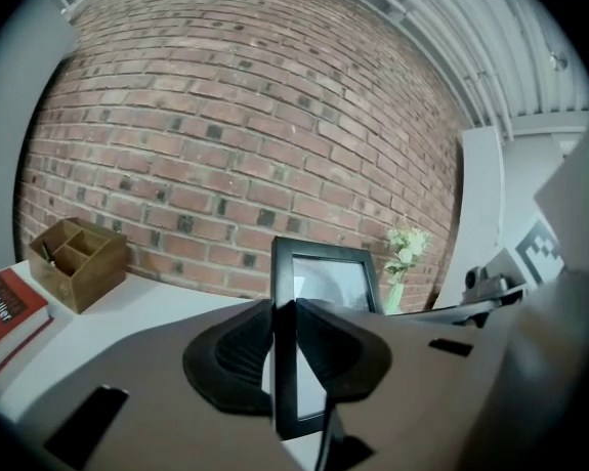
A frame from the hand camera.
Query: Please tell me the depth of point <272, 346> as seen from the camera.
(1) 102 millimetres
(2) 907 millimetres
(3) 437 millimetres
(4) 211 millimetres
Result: (1) 102 millimetres
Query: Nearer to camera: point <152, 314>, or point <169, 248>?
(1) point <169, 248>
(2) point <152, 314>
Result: (2) point <152, 314>
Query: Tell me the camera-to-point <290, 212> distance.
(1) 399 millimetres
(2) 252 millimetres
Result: (1) 399 millimetres
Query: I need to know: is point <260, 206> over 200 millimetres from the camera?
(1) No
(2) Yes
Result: (2) Yes
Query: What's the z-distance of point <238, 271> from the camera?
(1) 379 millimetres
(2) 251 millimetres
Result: (1) 379 millimetres
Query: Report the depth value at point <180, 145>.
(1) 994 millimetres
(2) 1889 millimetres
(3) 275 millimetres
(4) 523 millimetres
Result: (3) 275 millimetres
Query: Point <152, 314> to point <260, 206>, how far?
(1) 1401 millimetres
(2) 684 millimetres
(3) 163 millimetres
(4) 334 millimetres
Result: (4) 334 millimetres
